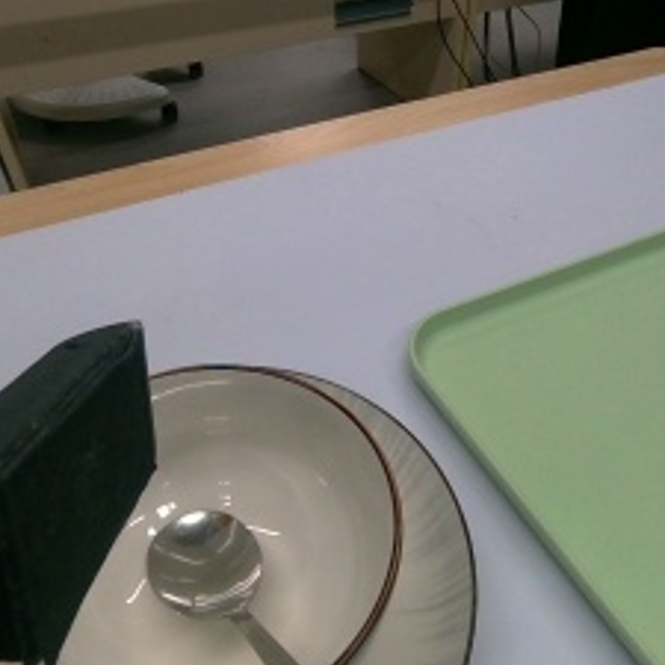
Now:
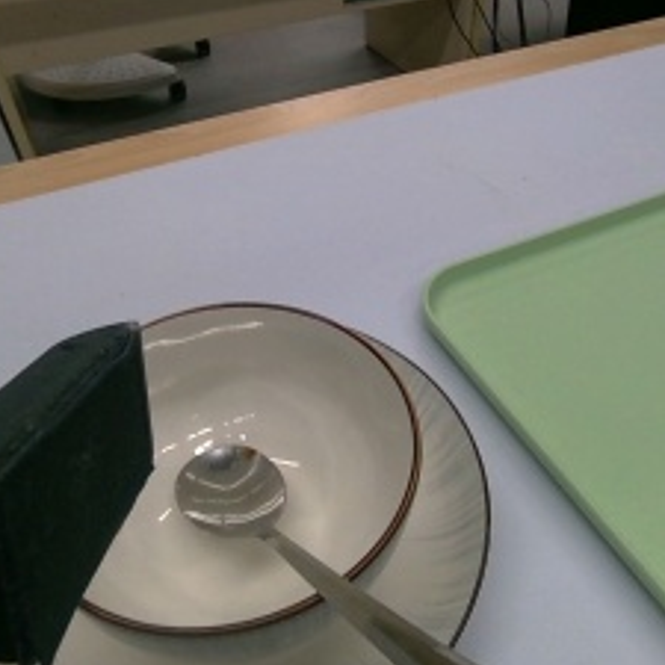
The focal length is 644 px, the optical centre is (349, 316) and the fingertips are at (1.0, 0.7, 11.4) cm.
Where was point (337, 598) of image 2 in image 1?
out of view
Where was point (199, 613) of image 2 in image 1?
out of view
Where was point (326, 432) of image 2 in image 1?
[305, 498]
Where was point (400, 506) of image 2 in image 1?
[383, 588]
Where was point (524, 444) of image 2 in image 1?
[508, 499]
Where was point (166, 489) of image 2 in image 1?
[137, 563]
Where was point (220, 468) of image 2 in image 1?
[192, 542]
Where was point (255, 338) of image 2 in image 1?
[232, 398]
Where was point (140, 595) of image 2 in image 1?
out of view
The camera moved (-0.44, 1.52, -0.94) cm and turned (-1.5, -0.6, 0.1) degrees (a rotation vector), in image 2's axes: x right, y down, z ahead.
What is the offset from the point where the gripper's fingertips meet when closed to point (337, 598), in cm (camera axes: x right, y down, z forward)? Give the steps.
In image 1: out of view, so can't triangulate
Depth by eye ≈ 14.8 cm
Right of the camera = (x − centre x) × depth / focal length = (337 − 349) × 14.8 / 644 = -0.3 cm
Down from the camera = (y − centre y) × depth / focal length = (598 − 316) × 14.8 / 644 = 6.5 cm
Offset = (right, down, depth) − fingertips = (-0.3, 6.5, 14.8) − (1.0, 0.7, 11.4) = (-1.3, 5.8, 3.4) cm
Between the fingers? no
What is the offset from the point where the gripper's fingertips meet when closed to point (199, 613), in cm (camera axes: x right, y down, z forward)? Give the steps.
In image 1: out of view, so can't triangulate
Depth by eye ≈ 20.4 cm
Right of the camera = (x − centre x) × depth / focal length = (199 − 349) × 20.4 / 644 = -4.8 cm
Down from the camera = (y − centre y) × depth / focal length = (613 − 316) × 20.4 / 644 = 9.4 cm
Offset = (right, down, depth) − fingertips = (-4.8, 9.4, 20.4) − (1.0, 0.7, 11.4) = (-5.8, 8.7, 9.0) cm
Between the fingers? no
